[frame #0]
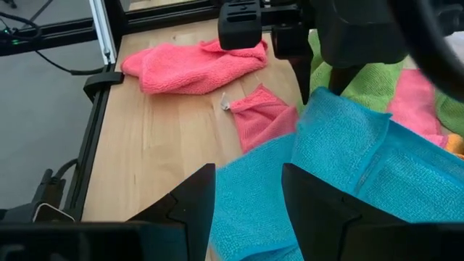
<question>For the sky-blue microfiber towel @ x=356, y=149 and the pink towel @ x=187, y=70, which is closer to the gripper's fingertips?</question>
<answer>The sky-blue microfiber towel.</answer>
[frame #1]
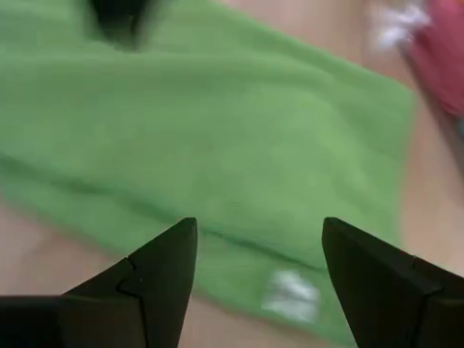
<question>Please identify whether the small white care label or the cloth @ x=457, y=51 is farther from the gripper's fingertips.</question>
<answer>The cloth.</answer>
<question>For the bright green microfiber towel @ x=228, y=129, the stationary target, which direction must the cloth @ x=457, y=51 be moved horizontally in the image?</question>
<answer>Left.</answer>
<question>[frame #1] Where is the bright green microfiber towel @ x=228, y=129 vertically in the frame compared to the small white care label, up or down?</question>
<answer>Up.</answer>
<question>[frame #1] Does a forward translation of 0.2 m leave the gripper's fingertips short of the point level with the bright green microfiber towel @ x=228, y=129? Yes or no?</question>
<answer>No.</answer>
